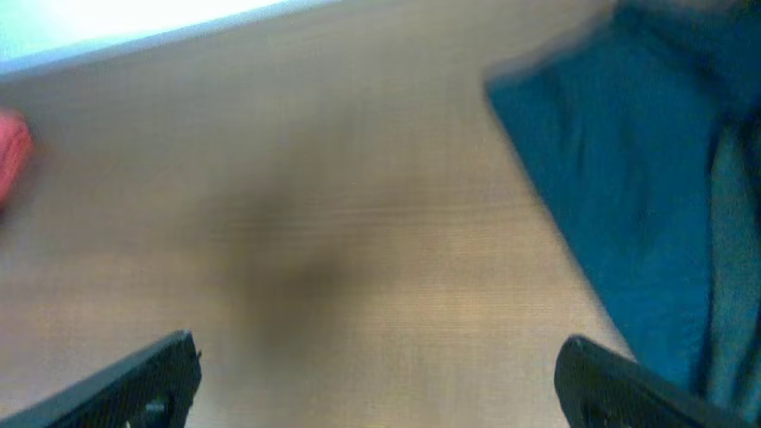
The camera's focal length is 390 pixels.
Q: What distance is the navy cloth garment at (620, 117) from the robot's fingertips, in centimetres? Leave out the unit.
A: 36.1
